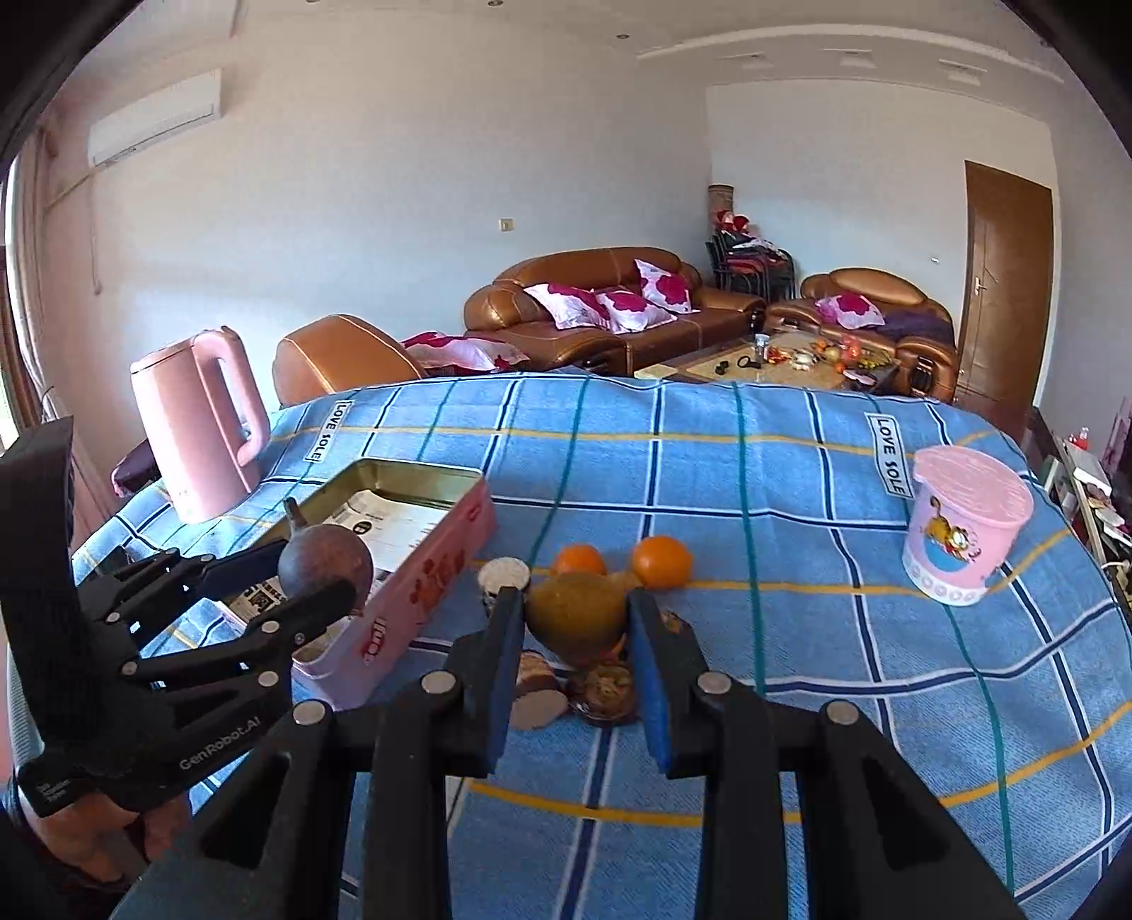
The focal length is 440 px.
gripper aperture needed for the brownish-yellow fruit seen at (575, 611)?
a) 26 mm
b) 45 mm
a) 26 mm
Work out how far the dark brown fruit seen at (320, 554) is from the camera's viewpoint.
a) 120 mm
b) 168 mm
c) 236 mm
b) 168 mm
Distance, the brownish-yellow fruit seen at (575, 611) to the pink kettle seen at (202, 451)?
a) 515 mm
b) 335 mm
a) 515 mm
